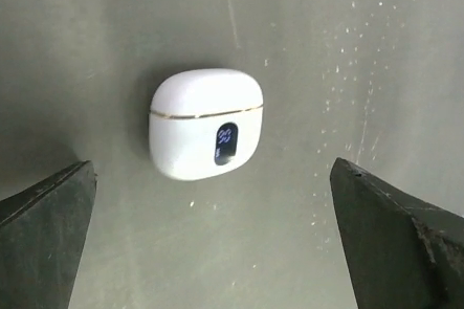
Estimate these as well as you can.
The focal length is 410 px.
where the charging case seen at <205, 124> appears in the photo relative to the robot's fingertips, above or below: above
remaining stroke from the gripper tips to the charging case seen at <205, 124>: 1.8 cm
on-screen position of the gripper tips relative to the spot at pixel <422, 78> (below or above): below
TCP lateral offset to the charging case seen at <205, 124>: 0.2 cm left
